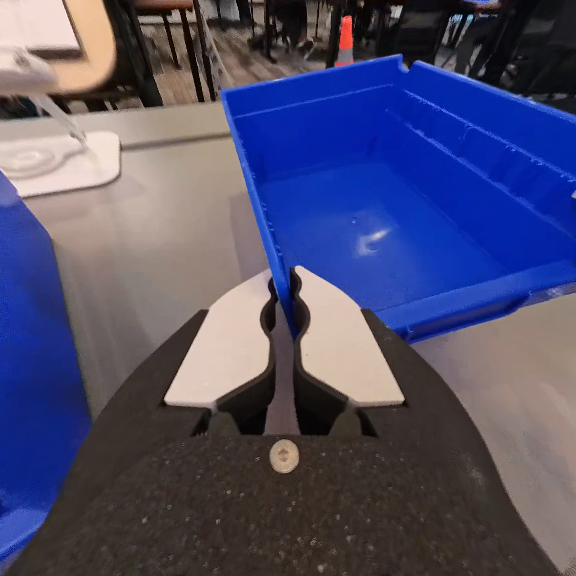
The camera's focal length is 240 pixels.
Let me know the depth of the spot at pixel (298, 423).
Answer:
About 0.170 meters
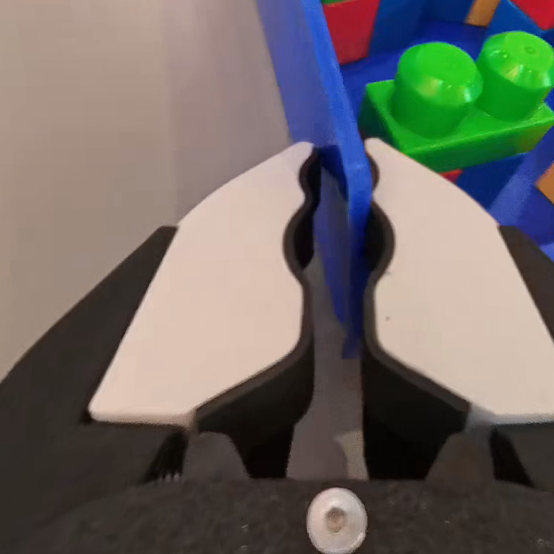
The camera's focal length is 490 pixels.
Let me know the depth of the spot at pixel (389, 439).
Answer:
About 0.170 meters
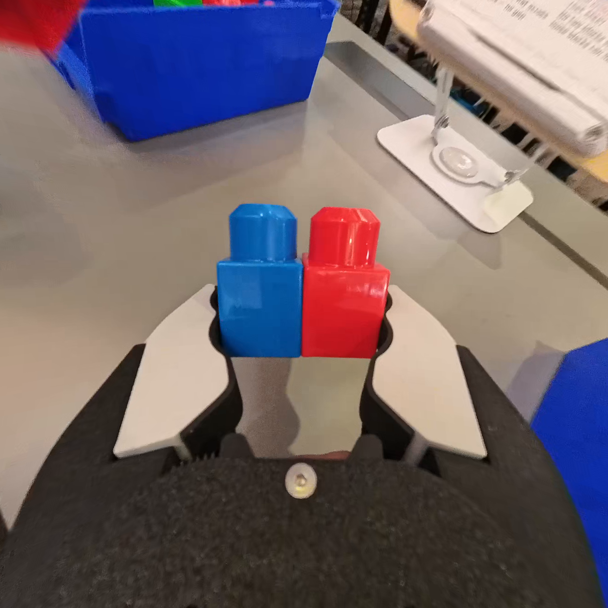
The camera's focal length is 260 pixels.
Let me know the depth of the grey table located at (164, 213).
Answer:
About 0.245 meters
